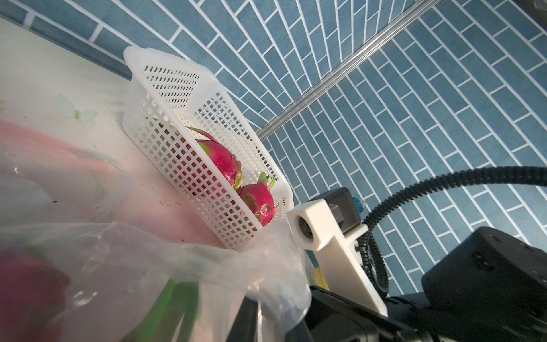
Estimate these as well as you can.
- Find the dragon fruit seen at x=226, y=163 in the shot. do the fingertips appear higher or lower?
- Lower.
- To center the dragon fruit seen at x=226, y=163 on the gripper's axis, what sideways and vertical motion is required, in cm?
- 6.5 centimetres to the left, then 2.4 centimetres down.
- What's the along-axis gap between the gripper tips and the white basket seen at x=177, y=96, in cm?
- 35.7 centimetres.
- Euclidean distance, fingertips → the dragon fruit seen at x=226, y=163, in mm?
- 235 millimetres.
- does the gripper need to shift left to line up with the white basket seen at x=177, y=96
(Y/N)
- Y.
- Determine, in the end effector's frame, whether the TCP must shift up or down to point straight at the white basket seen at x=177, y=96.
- Up.
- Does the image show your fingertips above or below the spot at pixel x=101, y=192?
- Below.
